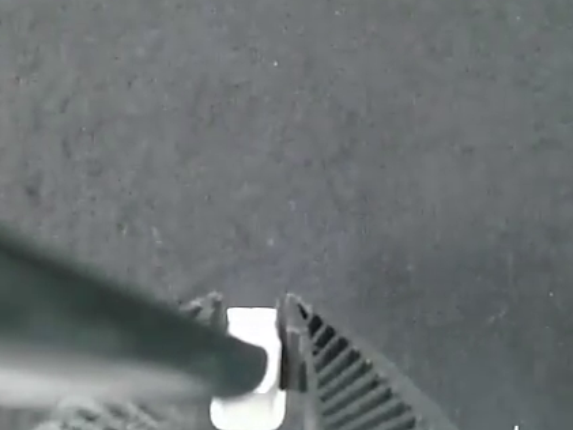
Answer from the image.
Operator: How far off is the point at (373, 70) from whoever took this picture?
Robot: 19.2cm
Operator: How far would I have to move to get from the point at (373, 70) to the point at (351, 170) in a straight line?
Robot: 3.3cm
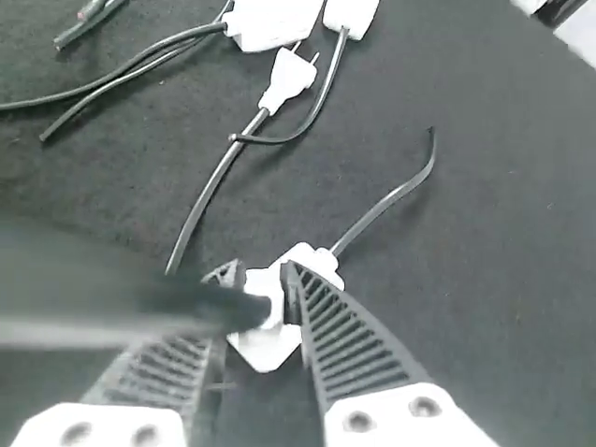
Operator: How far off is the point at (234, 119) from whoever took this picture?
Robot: 21.7cm
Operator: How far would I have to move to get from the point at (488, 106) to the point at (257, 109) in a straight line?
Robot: 16.3cm
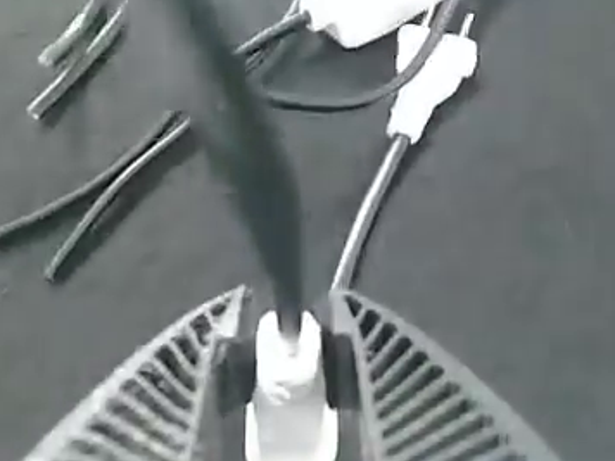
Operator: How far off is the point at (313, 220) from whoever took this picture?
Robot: 21.6cm
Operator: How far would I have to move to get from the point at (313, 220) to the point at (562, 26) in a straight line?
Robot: 11.1cm
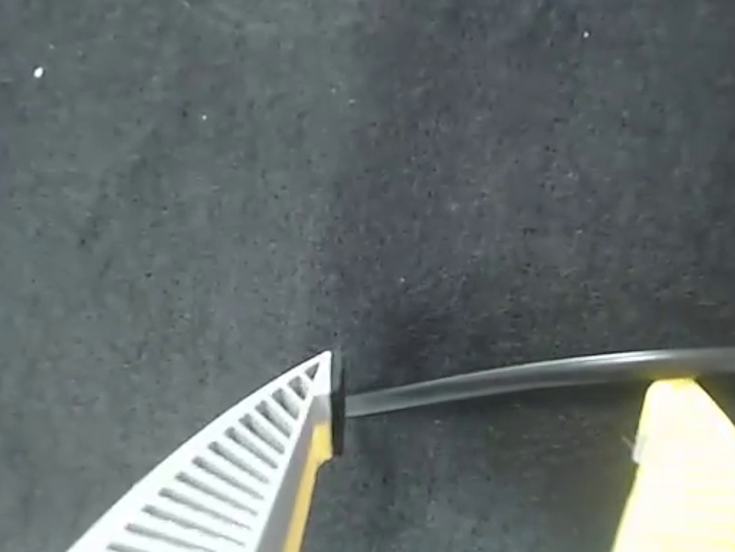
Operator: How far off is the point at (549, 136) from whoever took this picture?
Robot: 12.7cm
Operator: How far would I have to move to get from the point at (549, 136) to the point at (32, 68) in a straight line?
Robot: 11.0cm
